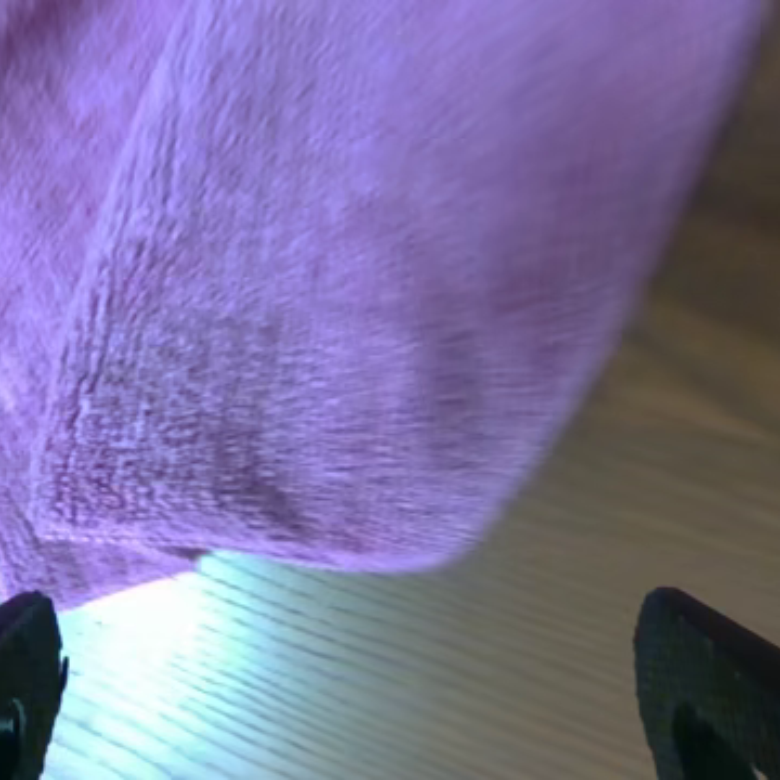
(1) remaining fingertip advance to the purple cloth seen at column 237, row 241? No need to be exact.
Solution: Approximately 12 centimeters.
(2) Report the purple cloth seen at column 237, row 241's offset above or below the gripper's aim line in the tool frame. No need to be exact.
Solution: Target offset 3 centimeters up.
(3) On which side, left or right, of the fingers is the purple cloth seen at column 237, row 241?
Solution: My answer: left.
